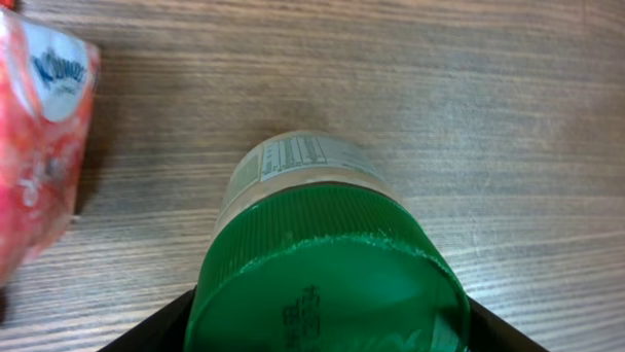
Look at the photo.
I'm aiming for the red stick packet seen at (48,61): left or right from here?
Left
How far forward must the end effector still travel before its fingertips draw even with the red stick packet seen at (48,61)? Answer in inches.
0.8in
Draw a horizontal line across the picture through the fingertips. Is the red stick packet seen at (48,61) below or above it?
Above
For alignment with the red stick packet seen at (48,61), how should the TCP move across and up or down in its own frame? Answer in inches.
Left 2.9in / up 2.5in
